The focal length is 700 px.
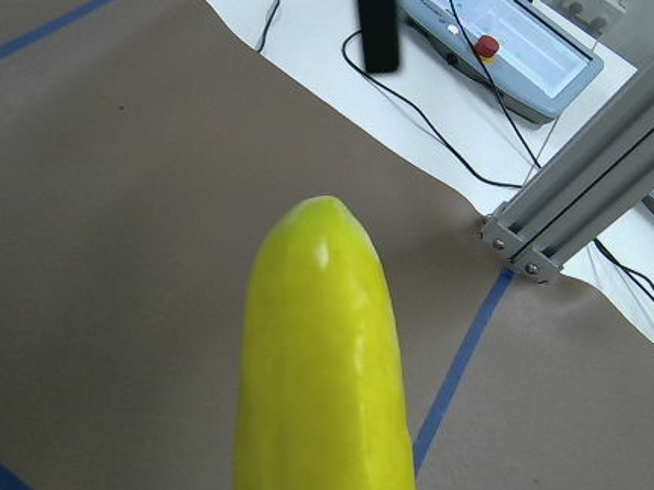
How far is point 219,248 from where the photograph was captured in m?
0.474

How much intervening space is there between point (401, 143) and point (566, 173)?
0.999 feet

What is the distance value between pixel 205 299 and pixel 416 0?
0.643m

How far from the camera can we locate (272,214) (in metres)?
0.510

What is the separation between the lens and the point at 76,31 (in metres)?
0.537

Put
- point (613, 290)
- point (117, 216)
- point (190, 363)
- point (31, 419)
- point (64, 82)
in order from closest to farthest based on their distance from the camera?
point (31, 419)
point (190, 363)
point (117, 216)
point (64, 82)
point (613, 290)

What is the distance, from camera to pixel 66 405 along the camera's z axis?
1.212 feet

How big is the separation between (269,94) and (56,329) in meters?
0.282

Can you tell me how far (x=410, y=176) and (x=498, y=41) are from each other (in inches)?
17.88

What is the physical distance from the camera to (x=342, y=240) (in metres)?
0.171

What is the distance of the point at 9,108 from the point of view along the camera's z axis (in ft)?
1.535

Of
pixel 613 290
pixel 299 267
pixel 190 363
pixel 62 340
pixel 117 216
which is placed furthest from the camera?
pixel 613 290

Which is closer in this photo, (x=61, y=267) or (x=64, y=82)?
(x=61, y=267)

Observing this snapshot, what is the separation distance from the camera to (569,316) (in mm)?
579

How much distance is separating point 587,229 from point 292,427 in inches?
17.58

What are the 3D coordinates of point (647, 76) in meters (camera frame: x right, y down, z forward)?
(0.202, -0.106, 0.458)

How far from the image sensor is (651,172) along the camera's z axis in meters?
0.493

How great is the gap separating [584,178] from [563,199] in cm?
2.4

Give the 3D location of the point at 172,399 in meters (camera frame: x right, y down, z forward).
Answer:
(-0.089, 0.089, 0.398)

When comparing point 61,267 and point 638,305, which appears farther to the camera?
point 638,305

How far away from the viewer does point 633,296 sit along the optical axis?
31.95 inches

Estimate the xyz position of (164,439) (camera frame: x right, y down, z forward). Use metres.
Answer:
(-0.090, 0.108, 0.382)

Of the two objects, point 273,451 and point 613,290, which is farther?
point 613,290
